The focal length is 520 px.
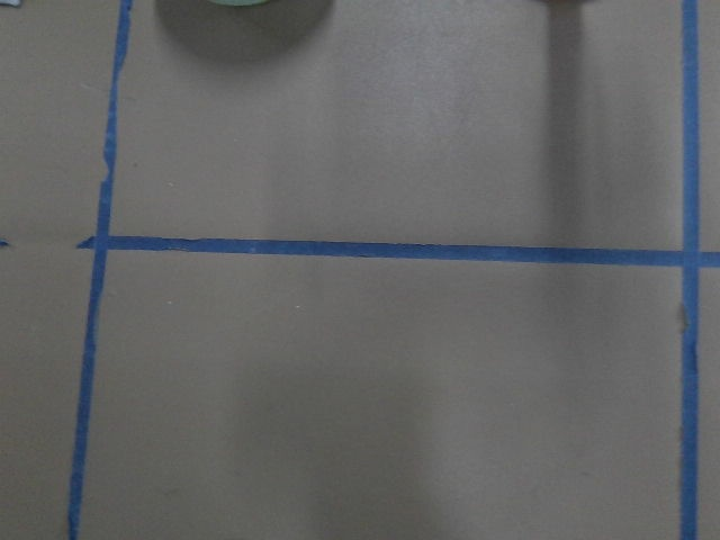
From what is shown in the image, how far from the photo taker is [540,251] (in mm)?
335

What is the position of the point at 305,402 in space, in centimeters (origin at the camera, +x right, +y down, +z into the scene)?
(-3.7, 8.8, 34.4)

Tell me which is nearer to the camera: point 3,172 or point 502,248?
point 502,248

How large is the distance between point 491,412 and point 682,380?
0.118 m

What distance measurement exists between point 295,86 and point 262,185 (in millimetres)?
73

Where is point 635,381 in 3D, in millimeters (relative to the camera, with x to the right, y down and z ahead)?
(170, 71, 323)

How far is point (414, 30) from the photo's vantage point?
35.5 cm

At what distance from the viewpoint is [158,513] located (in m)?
0.348

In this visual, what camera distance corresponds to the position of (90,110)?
0.376 metres

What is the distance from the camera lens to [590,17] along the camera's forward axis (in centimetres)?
34.3

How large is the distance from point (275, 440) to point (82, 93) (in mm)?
283

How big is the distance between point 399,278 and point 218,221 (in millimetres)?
131

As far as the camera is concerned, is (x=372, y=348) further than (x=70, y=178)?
No

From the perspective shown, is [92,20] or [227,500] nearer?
[227,500]

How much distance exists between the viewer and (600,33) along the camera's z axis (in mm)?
342

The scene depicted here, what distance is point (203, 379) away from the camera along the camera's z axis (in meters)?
0.352

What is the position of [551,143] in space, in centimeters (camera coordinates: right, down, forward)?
(12.4, -8.2, 34.0)

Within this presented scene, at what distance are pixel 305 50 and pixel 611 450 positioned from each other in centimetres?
33.1

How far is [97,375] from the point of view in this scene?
360 millimetres

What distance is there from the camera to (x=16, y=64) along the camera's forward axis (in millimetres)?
385

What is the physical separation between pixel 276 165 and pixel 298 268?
73 millimetres
